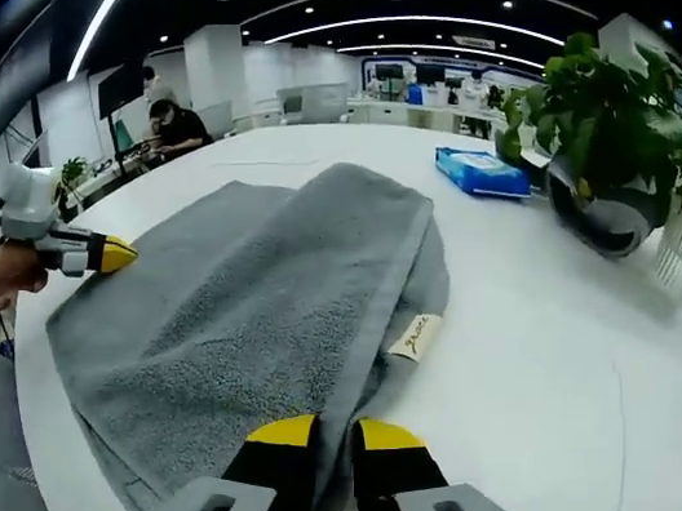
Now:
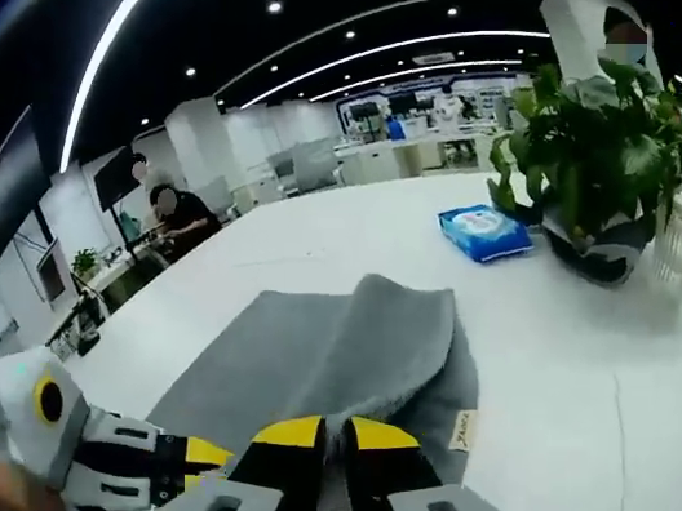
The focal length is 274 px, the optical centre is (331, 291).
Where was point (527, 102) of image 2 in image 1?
[552, 61]
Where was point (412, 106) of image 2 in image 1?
[439, 79]
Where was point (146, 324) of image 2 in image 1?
[109, 213]
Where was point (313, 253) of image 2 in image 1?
[294, 161]
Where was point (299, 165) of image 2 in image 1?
[307, 104]
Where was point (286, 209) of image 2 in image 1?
[281, 132]
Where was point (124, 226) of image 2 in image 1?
[118, 135]
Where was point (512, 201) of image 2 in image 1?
[517, 152]
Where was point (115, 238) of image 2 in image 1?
[107, 147]
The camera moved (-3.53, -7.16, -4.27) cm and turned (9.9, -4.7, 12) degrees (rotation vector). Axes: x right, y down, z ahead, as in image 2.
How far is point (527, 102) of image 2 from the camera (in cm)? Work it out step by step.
Same point in image 1: (552, 61)
Lens distortion: too large to triangulate
Depth ~ 25.6 cm
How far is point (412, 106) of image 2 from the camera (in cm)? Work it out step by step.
Same point in image 1: (439, 79)
Lens distortion: too large to triangulate
Depth ~ 456.9 cm
